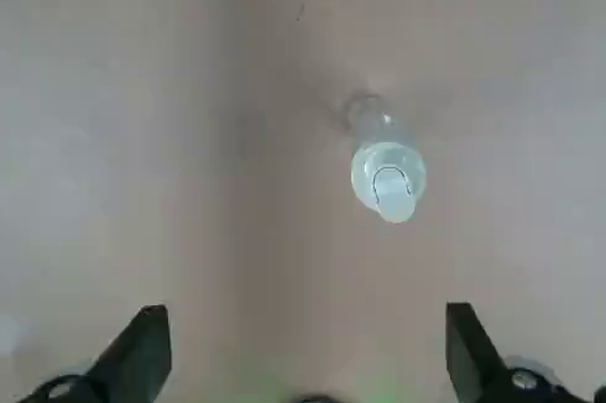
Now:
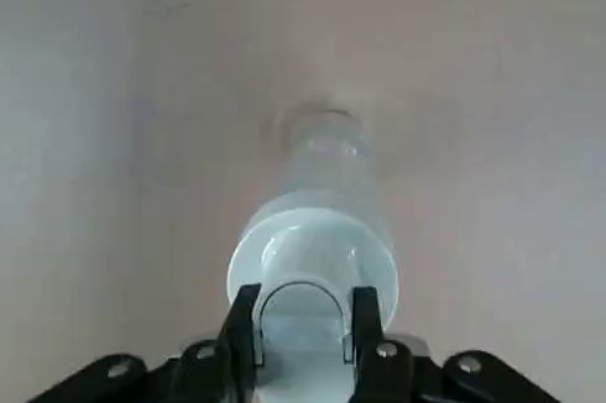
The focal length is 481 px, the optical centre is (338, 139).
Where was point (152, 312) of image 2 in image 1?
[259, 236]
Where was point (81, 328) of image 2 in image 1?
[214, 253]
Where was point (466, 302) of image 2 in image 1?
[460, 203]
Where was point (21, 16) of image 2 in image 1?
[158, 59]
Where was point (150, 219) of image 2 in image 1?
[251, 176]
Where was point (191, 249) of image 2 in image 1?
[279, 192]
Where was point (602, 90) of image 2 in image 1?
[528, 57]
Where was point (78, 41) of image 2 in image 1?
[195, 70]
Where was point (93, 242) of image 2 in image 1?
[217, 196]
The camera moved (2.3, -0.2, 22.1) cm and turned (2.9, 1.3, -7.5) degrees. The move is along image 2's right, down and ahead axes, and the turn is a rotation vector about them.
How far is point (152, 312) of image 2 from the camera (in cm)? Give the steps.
Same point in image 1: (259, 236)
Lens distortion: small
With the camera's turn undone = (259, 236) rotated by (-2.9, -1.3, 7.5) degrees = (233, 250)
Disparity in x = 233 − 152 = 81 px
Pixels from centre = 233 − 338 = -105 px
Depth = (focal length × move right − pixels from centre × move ahead) ÷ disparity = (481 × 2.3 − (-105) × 22.1) ÷ 81 = (1106.3 − (-2320.5)) ÷ 81 = 3426.8 ÷ 81 = 42.3 cm
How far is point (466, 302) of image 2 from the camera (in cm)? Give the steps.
Same point in image 1: (460, 203)
Lens distortion: small
With the camera's turn undone = (460, 203) rotated by (-2.9, -1.3, 7.5) degrees = (439, 242)
Disparity in y = 242 − 302 = -60 px
Pixels from centre = 242 − 139 = 103 px
Depth = (focal length × move down − pixels from centre × move ahead) ÷ disparity = (481 × (-0.2) − 103 × 22.1) ÷ (-60) = (-96.2 − 2276.3) ÷ (-60) = -2372.5 ÷ (-60) = 39.5 cm
